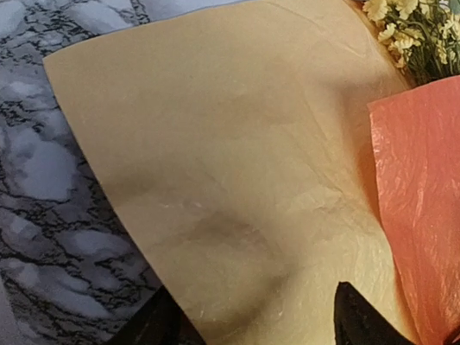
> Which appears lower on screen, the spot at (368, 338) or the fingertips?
In the photo, the spot at (368, 338) appears lower than the fingertips.
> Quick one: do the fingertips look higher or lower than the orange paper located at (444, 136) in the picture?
The fingertips are lower in the picture.
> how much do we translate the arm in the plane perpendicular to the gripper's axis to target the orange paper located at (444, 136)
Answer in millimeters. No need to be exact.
The move is 136 mm right and 19 mm up.
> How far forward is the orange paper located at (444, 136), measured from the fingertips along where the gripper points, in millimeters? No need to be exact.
About 104 mm.
